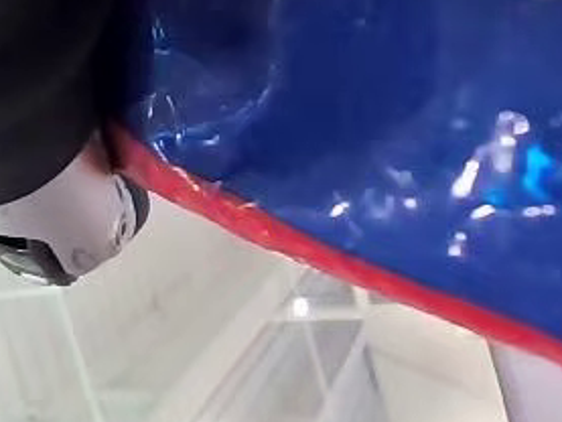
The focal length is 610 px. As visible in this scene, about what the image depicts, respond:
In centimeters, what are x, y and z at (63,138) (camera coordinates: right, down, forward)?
(-2.8, -0.9, 7.6)

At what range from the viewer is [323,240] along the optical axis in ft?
0.243

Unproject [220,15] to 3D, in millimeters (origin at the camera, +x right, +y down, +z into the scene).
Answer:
(-7, -22, 68)

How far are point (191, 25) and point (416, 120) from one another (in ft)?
0.087

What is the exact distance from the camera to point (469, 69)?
0.059m

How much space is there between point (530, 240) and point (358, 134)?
0.058 feet

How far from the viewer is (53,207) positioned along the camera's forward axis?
0.084 metres

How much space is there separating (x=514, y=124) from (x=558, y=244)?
1.1 cm

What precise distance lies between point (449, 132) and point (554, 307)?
0.018 meters

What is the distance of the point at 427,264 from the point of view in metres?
0.069

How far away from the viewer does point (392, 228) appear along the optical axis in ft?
0.226

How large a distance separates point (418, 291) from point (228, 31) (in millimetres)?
34

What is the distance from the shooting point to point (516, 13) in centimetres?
5.6

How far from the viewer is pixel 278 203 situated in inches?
2.97

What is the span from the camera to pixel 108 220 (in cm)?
9.1

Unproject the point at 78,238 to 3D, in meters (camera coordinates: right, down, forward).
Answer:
(-0.030, 0.005, 0.090)

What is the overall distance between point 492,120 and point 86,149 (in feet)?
0.164

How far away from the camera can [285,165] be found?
0.238 feet
